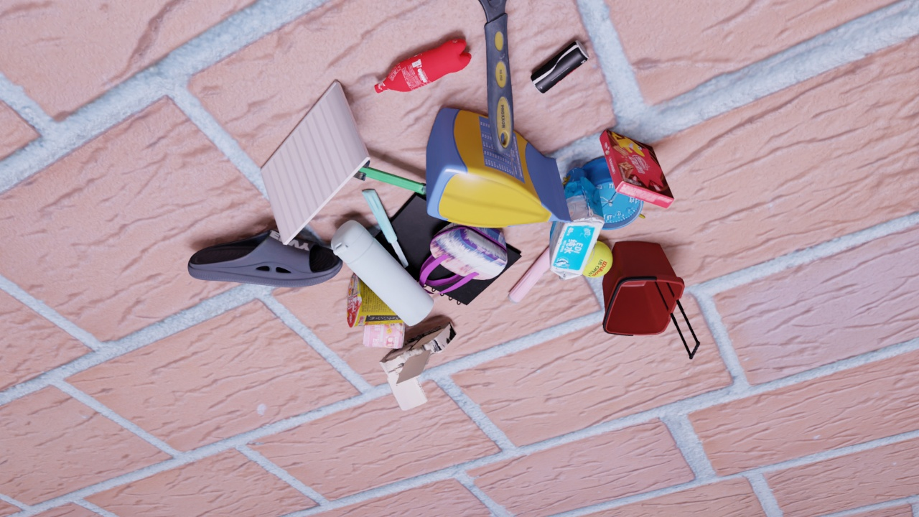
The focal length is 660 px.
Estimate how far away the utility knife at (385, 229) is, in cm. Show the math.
Opposite edges: (367, 188), (407, 267)
Actual size parallel to the image plane ≈ 14.8 cm
Apparent size = sqrt((407 - 367)^2 + (267 - 188)^2) = 89 px
Distance from the camera = focal length * actual size / apparent size = 660 * 14.8 / 89 = 109.8 cm
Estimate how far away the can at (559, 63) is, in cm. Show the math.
Opposite edges: (534, 85), (584, 47)
Actual size parallel to the image plane ≈ 8.6 cm
Apparent size = sqrt((584 - 534)^2 + (85 - 47)^2) = 63 px
Distance from the camera = focal length * actual size / apparent size = 660 * 8.6 / 63 = 90.1 cm
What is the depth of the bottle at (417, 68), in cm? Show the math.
Opposite edges: (375, 91), (467, 52)
Actual size parallel to the image plane ≈ 13.8 cm
Apparent size = sqrt((467 - 375)^2 + (91 - 52)^2) = 100 px
Distance from the camera = focal length * actual size / apparent size = 660 * 13.8 / 100 = 91.1 cm
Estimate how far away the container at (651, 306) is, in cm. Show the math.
Opposite edges: (615, 242), (691, 358)
Actual size parallel to the image plane ≈ 23.9 cm
Apparent size = sqrt((691 - 615)^2 + (358 - 242)^2) = 139 px
Distance from the camera = focal length * actual size / apparent size = 660 * 23.9 / 139 = 113.5 cm
